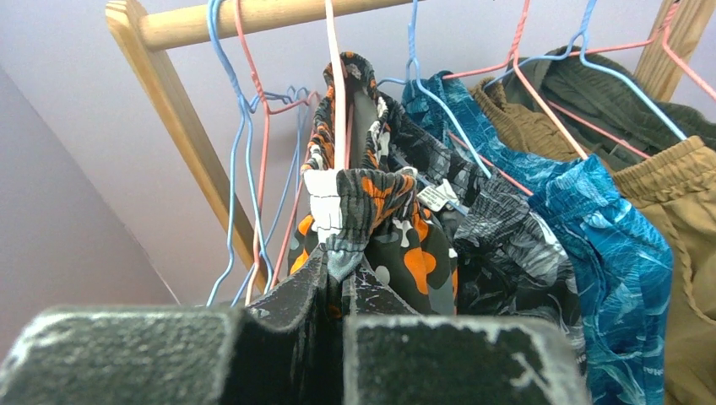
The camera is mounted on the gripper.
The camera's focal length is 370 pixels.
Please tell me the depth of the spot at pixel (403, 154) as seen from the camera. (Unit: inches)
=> 18.7 inches
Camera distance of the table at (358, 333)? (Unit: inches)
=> Can't see any table
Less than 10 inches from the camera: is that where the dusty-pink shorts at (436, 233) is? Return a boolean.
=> Not in view
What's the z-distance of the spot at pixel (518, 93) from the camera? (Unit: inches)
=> 18.9 inches
